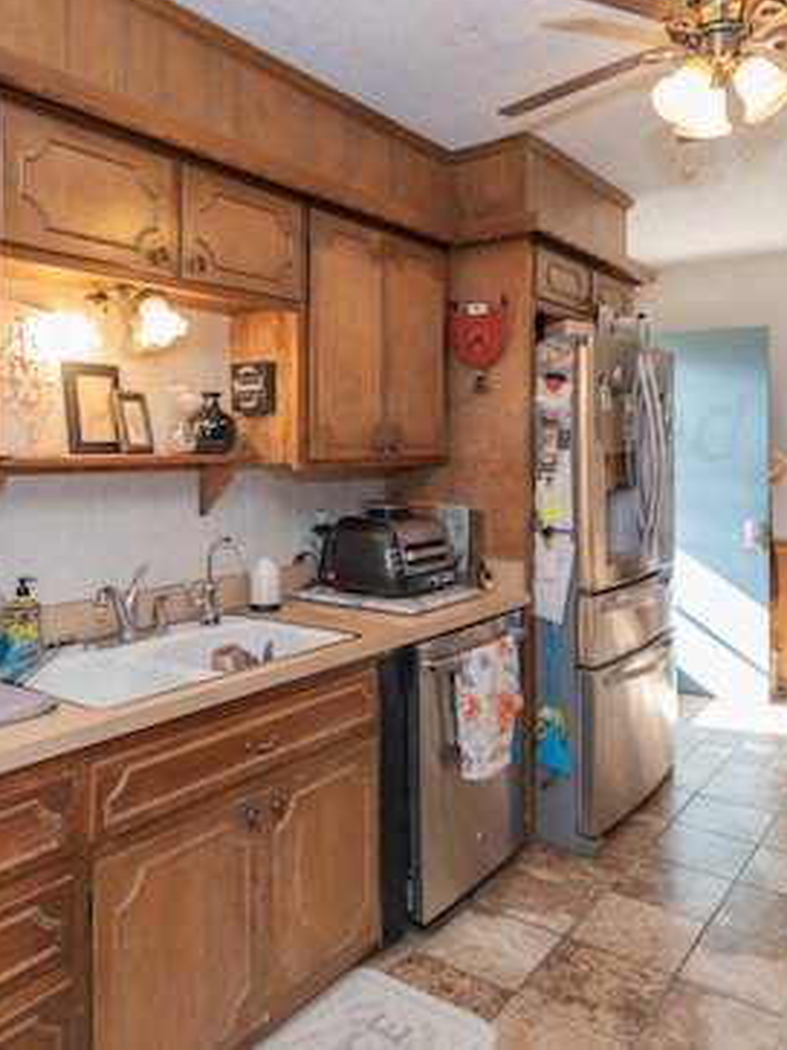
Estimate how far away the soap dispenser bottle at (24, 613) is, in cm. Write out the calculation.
Endpoints: (22, 575), (22, 641)
Physical size ≈ 15.5 cm
Apparent size = 641 - 575 = 66 px
Focal length ≈ 840 px
Depth = focal length · physical size / apparent size = 840 · 15.5 / 66 = 197.3 cm
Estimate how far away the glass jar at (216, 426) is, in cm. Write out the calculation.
Endpoints: (213, 390), (213, 454)
Physical size ≈ 18.0 cm
Apparent size = 454 - 390 = 64 px
Depth = focal length · physical size / apparent size = 840 · 18.0 / 64 = 236.2 cm
